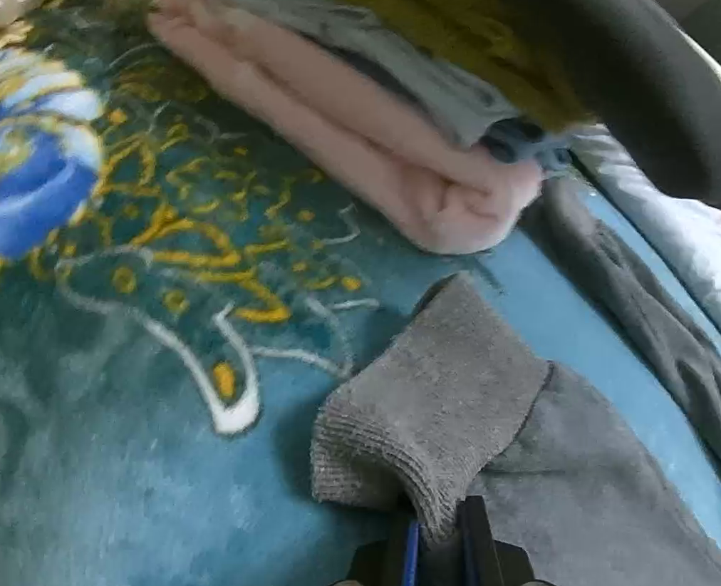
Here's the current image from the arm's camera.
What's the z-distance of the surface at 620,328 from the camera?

29.2 centimetres.

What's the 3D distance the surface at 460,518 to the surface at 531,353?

9.3 centimetres.

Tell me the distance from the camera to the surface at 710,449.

26.0 centimetres.

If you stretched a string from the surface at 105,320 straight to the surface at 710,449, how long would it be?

40.8 centimetres.

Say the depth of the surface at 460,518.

10.3 centimetres.

